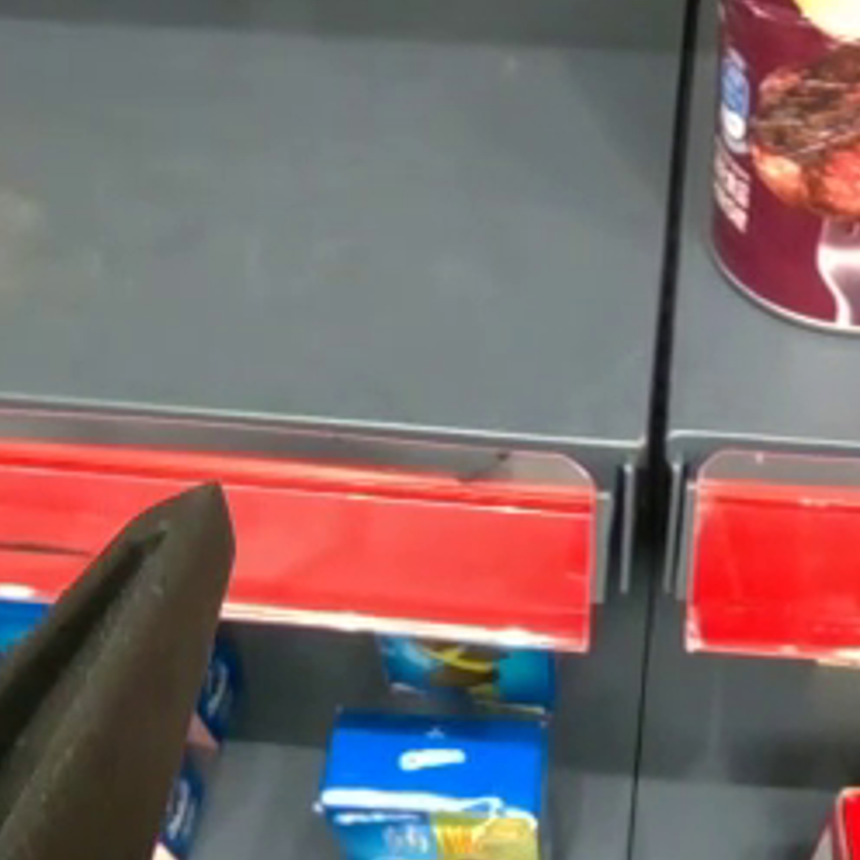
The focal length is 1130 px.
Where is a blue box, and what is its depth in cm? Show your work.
Pixel: (431, 788)
Edges: (317, 804), (542, 811)
Size in the image = √((542 - 317)² + (811 - 804)²) = 225 px
Actual size ≈ 9.7 cm
Depth = focal length × actual size / size in the image = 1130 × 9.7 / 225 = 48.7 cm
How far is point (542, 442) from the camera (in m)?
0.234
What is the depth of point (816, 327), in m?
0.246
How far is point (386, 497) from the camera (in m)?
0.235
